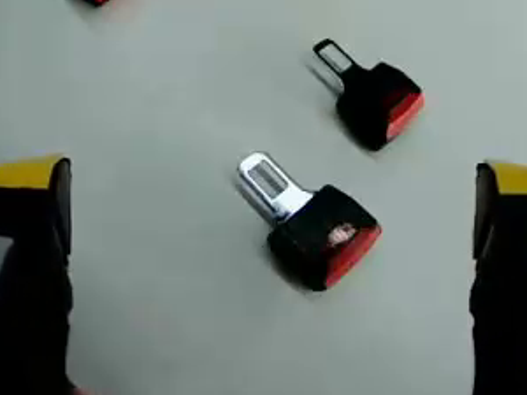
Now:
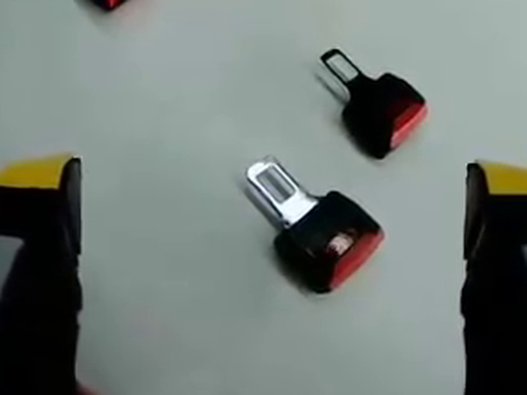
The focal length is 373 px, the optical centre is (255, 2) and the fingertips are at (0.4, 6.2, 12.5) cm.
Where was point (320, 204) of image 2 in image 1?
[314, 199]
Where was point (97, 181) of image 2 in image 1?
[88, 179]
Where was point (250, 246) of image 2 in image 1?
[243, 242]
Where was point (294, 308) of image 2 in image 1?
[289, 305]
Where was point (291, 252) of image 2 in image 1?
[284, 248]
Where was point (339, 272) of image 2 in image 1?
[335, 270]
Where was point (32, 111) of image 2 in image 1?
[23, 108]
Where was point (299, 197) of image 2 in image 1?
[292, 192]
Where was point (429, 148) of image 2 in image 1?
[427, 139]
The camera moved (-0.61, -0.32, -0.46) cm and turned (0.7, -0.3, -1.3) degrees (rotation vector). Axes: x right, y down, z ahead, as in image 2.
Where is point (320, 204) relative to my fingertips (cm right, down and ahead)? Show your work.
Same point in image 1: (314, 199)
Lens distortion: too large to triangulate
Estimated depth ≈ 18.3 cm
Right of the camera ≈ 3.6 cm
Down from the camera ≈ 11.2 cm
From the fingertips = (right, down, depth) − fingertips = (3.6, 11.2, 18.3) − (0.4, 6.2, 12.5) = (3.2, 5.0, 5.8) cm
Between the fingers? no
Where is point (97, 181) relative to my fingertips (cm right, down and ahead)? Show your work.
Same point in image 1: (88, 179)
Lens distortion: too large to triangulate
Estimated depth ≈ 19.4 cm
Right of the camera ≈ -9.7 cm
Down from the camera ≈ 11.0 cm
From the fingertips = (right, down, depth) − fingertips = (-9.7, 11.0, 19.4) − (0.4, 6.2, 12.5) = (-10.1, 4.8, 6.9) cm
Between the fingers? no
